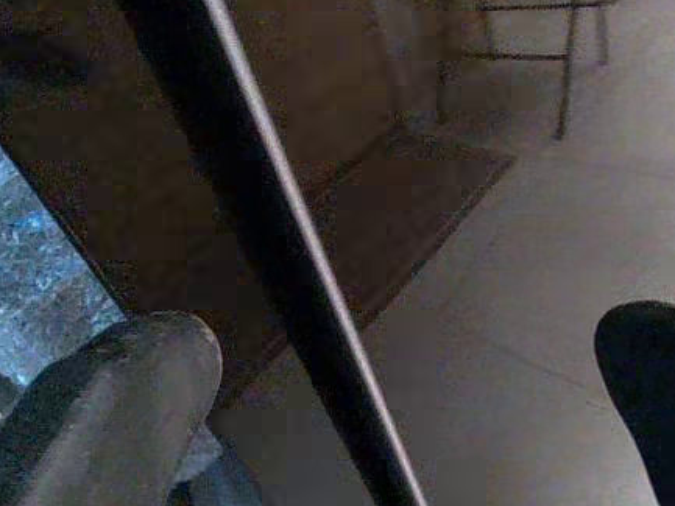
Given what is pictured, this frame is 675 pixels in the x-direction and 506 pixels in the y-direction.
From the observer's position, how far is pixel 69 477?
2.45 inches

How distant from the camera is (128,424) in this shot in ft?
0.239

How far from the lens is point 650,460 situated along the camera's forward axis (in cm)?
8.4

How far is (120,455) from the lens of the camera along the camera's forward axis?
0.071 m

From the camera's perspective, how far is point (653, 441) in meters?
0.082

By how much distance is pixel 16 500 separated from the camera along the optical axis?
0.193 ft

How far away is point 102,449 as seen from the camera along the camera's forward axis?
67 millimetres

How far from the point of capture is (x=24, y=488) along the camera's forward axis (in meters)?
0.060
